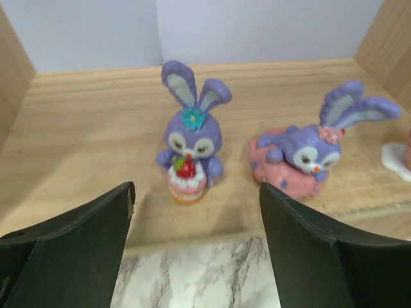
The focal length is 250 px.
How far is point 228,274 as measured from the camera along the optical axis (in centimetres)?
34.9

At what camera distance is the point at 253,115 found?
237mm

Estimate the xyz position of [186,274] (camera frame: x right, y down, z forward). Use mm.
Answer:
(-29, 162, 346)

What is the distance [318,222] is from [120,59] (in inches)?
21.74

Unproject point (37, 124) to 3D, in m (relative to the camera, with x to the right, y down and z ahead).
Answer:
(-0.146, -0.028, 0.214)

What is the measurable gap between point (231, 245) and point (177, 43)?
48.4 centimetres

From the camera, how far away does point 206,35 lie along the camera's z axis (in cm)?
55.6

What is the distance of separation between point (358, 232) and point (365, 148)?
17.1 centimetres

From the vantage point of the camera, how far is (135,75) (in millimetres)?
267

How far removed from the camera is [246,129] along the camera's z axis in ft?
0.737

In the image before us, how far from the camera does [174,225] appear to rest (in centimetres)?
16.4

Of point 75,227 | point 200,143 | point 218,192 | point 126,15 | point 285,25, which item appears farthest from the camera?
point 126,15

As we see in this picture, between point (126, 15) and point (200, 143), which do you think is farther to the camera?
point (126, 15)

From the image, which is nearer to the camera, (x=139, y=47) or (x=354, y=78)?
(x=354, y=78)

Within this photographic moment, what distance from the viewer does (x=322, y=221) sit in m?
0.087

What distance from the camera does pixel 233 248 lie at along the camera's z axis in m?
0.372

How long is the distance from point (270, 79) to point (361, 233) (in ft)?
0.751
